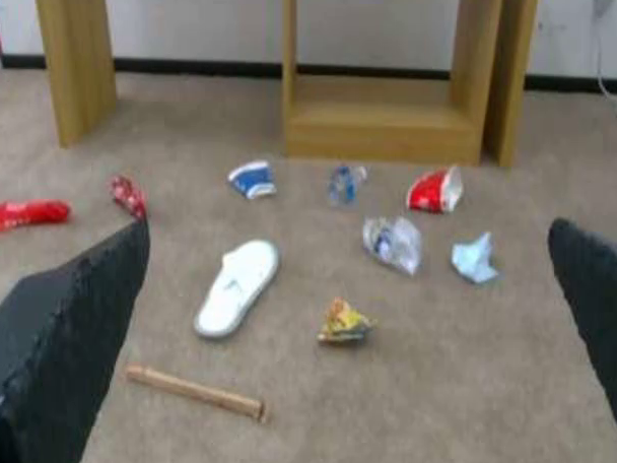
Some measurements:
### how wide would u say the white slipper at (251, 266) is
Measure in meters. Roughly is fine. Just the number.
0.09

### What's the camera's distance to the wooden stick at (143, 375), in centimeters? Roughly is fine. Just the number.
81

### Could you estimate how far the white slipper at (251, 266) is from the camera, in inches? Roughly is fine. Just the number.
39

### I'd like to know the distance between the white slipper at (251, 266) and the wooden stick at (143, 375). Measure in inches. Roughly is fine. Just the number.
11

